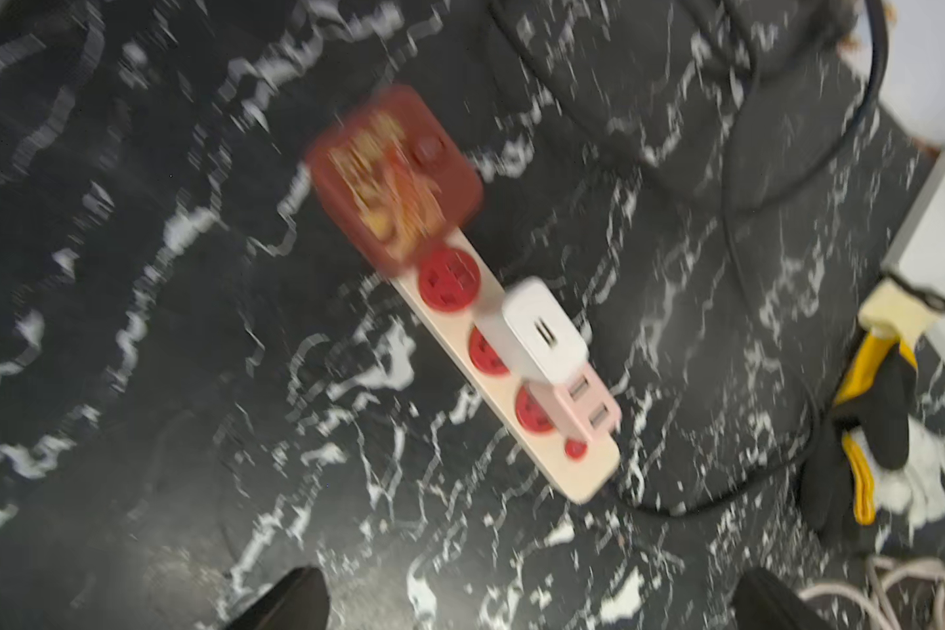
left or right of the gripper, the beige power strip at (575, 476)?
=> right
How much should the end effector move right or left, up or down, and forward or back to get to the white plug at (527, 328)?
=> left 0.3 centimeters / up 0.1 centimeters / forward 12.4 centimeters
fingertips to the beige power strip at (575, 476), forward component along the gripper's axis only?
=> 15.2 centimeters
